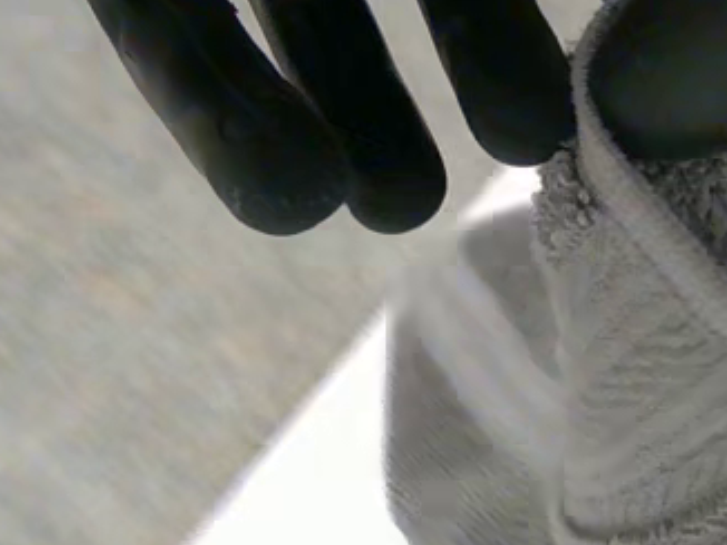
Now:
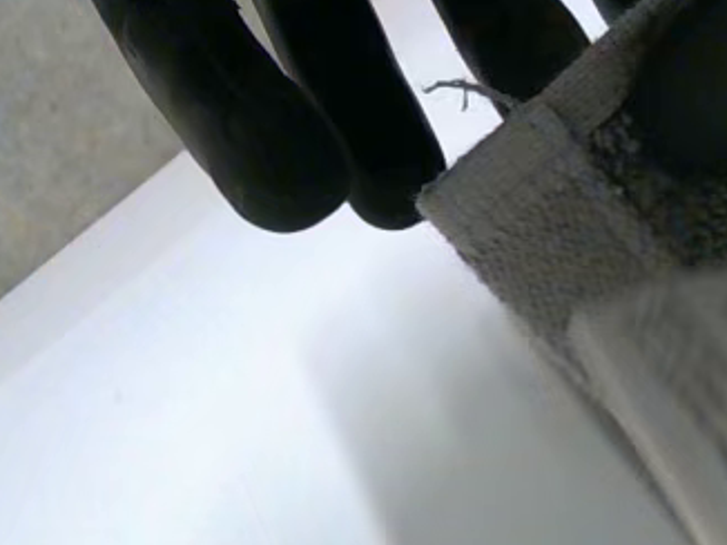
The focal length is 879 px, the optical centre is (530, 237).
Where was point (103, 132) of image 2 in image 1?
[204, 441]
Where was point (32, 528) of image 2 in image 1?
out of view
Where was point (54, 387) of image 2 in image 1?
out of view
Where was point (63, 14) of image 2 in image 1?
[158, 347]
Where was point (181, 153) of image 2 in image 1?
[274, 444]
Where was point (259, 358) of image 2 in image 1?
out of view
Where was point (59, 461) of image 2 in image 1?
out of view
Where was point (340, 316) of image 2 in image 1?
out of view
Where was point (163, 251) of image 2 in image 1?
out of view
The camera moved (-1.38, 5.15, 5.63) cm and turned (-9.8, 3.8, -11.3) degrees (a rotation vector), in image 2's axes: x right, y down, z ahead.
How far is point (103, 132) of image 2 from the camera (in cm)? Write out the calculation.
Same point in image 1: (204, 441)
Lens distortion: small
Corrected for the turn = (204, 441) rotated by (9.8, -3.8, 11.3) degrees = (123, 218)
Shift in y = 218 − 132 = 86 px
Pixels from centre = 218 − 237 = -19 px
Depth = (focal length × move down − pixels from centre × move ahead) ÷ shift = (879 × 5.15 − (-19) × 5.63) ÷ 86 = (4526.85 − (-106.97)) ÷ 86 = 4633.82 ÷ 86 = 53.9 cm
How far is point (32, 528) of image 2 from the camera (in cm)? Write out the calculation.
Same point in image 1: out of view, so can't triangulate
Depth by eye ≈ 27.8 cm
